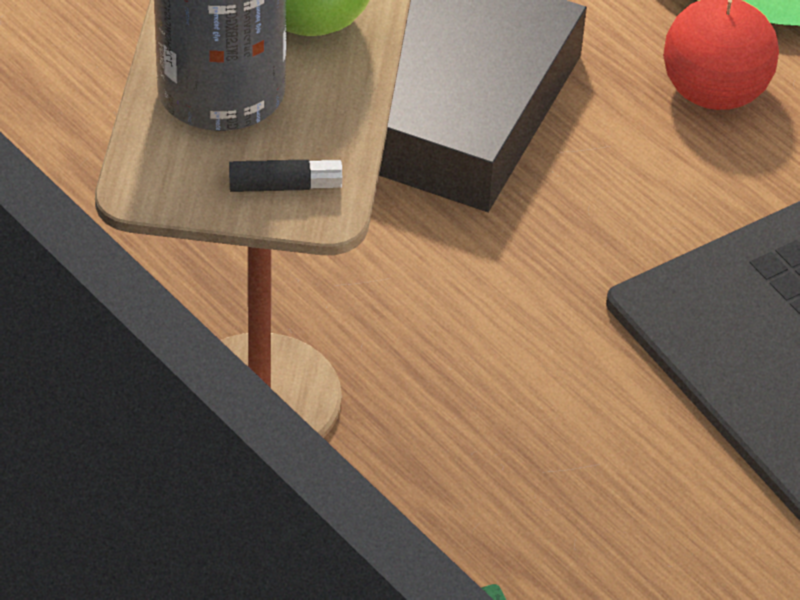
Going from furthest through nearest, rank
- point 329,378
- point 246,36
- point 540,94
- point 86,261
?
point 540,94, point 329,378, point 246,36, point 86,261

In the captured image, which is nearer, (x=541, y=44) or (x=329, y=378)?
(x=329, y=378)

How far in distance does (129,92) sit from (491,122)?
0.336 metres

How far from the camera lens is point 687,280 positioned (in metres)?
1.540

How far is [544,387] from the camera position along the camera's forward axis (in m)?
1.497

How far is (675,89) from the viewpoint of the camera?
1.667m

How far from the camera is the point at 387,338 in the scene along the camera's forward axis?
1517mm

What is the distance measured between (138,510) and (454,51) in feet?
2.432

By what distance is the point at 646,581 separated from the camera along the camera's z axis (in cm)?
140.8

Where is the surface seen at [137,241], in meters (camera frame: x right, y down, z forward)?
(-0.154, -0.034, 1.561)

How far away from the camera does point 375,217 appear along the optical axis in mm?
1582

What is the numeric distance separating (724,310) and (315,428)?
9.84 inches

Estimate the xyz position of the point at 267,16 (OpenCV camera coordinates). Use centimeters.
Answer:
(-6.1, -13.1, 123.5)

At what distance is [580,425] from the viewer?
1.479 metres

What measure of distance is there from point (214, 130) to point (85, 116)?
1.208 feet

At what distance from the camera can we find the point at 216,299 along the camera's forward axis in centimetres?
153.2

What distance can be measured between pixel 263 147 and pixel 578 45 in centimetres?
43.7

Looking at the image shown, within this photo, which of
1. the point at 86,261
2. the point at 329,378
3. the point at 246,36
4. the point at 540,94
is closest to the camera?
the point at 86,261

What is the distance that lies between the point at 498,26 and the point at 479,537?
0.364 m

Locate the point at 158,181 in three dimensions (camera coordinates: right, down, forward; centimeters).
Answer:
(-11.4, -5.6, 125.9)

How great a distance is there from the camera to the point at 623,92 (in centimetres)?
166.3

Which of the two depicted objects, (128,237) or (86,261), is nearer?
(86,261)

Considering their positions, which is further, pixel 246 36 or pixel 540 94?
pixel 540 94
